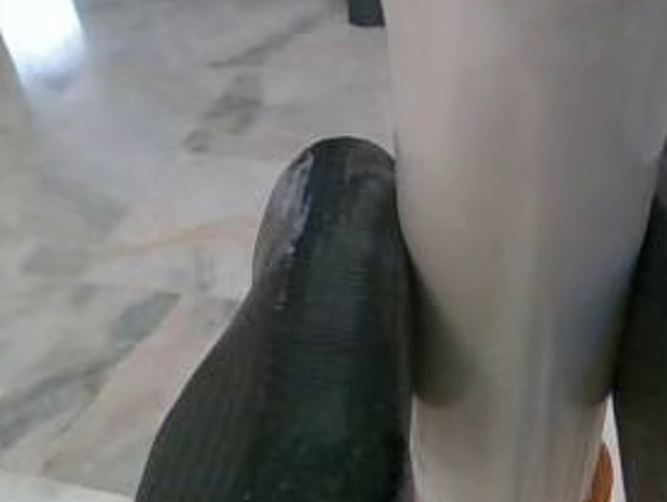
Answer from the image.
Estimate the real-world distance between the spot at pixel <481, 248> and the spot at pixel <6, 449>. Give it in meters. Roughly 1.174 meters.
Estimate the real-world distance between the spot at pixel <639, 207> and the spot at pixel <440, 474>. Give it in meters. Roughly 0.037 meters.
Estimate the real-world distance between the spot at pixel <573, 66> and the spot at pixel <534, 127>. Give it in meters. Roughly 0.005 meters.
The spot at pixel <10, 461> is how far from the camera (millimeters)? Roughly 1150 millimeters.
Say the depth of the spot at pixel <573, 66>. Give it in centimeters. Roughly 6.2 centimeters.
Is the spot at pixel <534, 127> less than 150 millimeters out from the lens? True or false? True.
